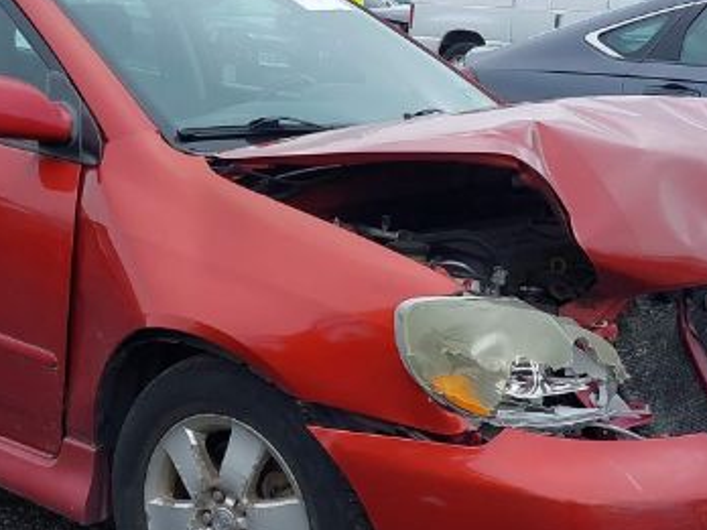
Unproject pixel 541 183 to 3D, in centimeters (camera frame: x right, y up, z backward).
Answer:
(35, 15, -263)

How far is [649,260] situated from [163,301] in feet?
3.08

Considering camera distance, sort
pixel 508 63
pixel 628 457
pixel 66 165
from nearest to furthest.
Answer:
1. pixel 628 457
2. pixel 66 165
3. pixel 508 63

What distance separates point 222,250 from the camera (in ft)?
8.84

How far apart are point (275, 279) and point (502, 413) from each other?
0.50 meters

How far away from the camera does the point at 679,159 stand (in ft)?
9.19

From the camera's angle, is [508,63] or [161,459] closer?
[161,459]

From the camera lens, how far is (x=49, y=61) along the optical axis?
3.10 meters

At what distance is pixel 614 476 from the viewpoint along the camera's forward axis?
237 centimetres

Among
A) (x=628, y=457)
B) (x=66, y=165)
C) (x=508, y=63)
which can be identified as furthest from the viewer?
(x=508, y=63)

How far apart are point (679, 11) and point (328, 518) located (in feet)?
14.4

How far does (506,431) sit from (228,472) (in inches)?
23.4

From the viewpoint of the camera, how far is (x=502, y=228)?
9.76ft

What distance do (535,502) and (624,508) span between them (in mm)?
147

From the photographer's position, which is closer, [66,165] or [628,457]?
[628,457]

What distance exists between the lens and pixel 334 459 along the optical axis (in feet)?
8.24

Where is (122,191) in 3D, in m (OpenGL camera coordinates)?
(-0.49, 0.15, -2.86)

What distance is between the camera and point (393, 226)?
293cm

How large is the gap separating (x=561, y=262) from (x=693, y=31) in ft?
11.9

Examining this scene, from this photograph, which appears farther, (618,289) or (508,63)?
(508,63)

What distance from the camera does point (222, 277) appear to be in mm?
2669

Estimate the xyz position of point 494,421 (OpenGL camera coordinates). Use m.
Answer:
(0.25, -0.28, -2.44)

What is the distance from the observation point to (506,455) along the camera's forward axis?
2392 mm
